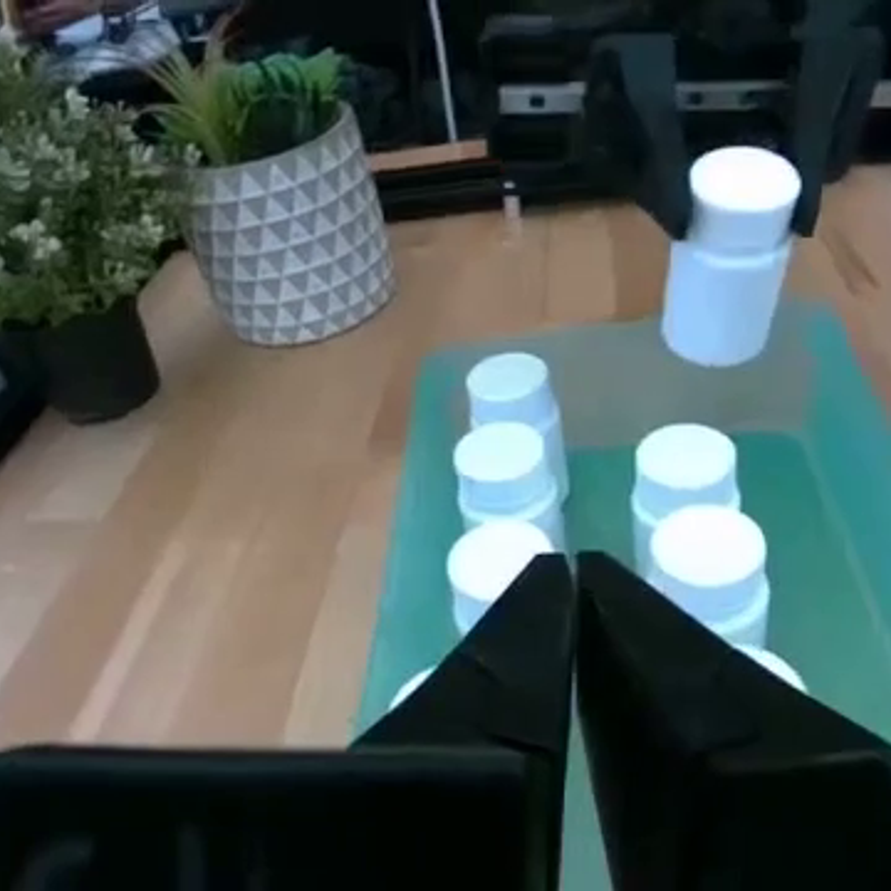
Is the white patterned pot small enough across to fit a 6 cm opening? True or false? -> False.
